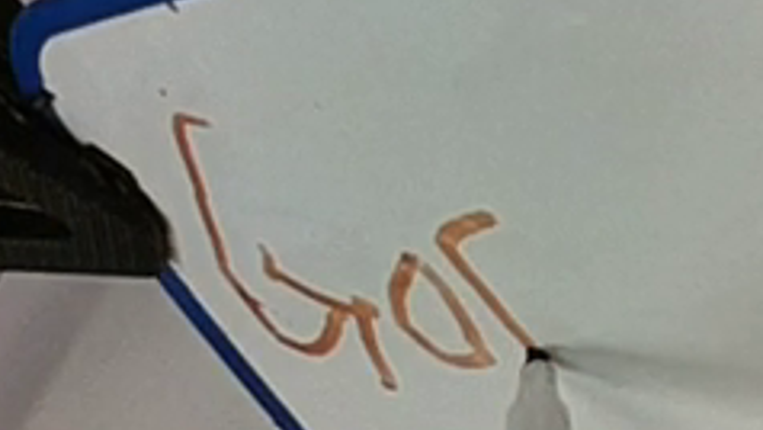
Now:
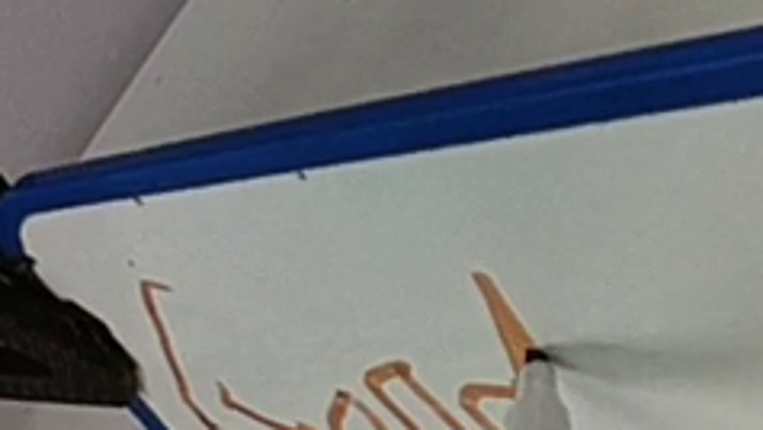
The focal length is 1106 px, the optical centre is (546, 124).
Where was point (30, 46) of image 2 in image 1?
out of view
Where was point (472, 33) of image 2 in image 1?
out of view
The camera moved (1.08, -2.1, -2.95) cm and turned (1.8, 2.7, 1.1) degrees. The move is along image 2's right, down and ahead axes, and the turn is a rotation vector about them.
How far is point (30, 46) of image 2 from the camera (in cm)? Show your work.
Same point in image 1: out of view, so can't triangulate
Depth ≈ 61.4 cm
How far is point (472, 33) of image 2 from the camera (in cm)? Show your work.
Same point in image 1: out of view, so can't triangulate
Depth ≈ 49.4 cm
